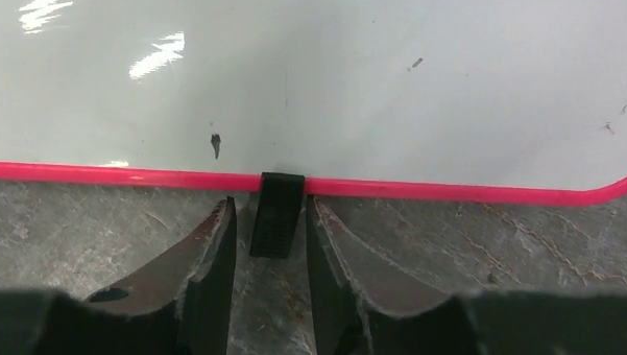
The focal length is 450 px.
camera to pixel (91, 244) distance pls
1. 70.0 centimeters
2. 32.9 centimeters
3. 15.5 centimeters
3
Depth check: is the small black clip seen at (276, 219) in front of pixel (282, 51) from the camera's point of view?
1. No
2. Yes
1
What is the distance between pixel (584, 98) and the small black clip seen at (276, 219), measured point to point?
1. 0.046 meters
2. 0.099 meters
2
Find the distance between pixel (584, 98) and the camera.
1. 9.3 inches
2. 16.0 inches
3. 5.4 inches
3
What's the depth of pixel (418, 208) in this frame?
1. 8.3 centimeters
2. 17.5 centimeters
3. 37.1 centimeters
2
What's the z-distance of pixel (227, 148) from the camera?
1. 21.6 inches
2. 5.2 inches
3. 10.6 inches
2
